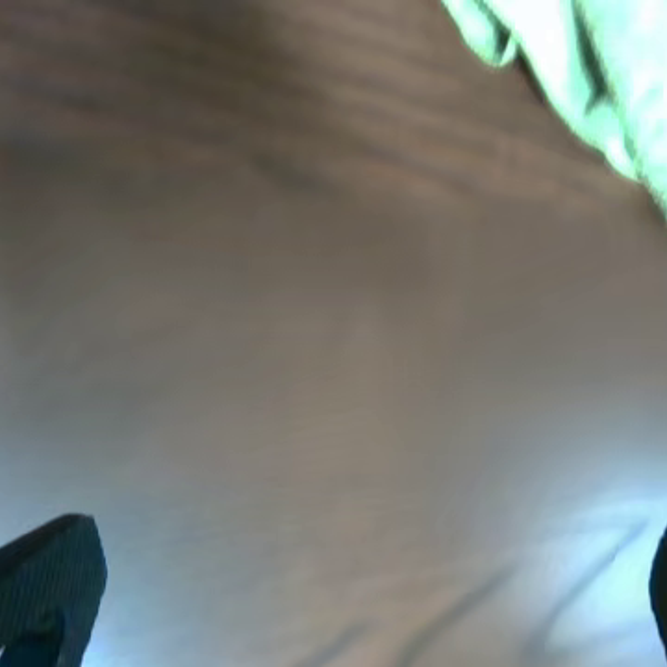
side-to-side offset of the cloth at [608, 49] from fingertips Right: 0.111 meters
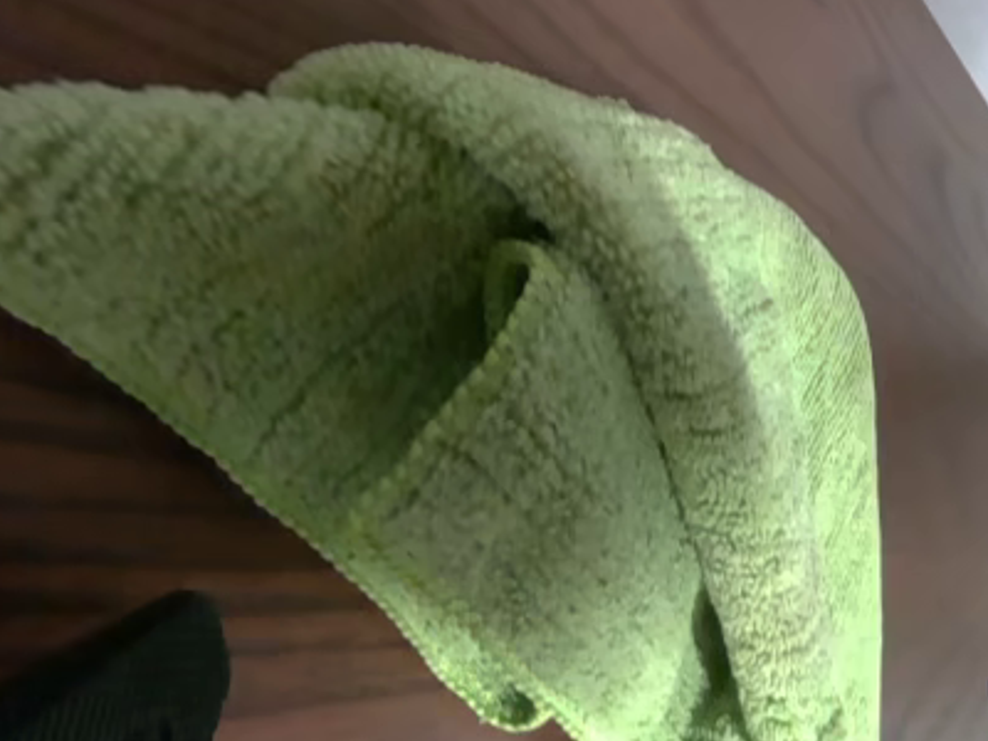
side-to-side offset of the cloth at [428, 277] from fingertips Left: 0.025 meters
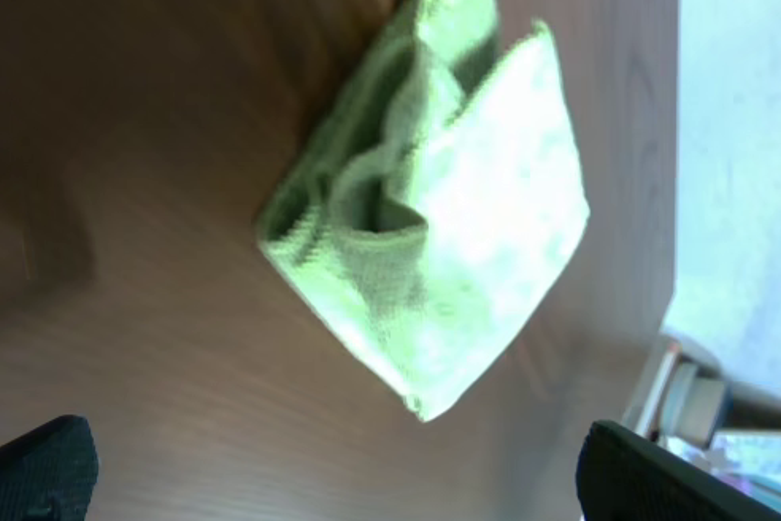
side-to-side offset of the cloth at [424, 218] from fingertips Right: 0.028 meters
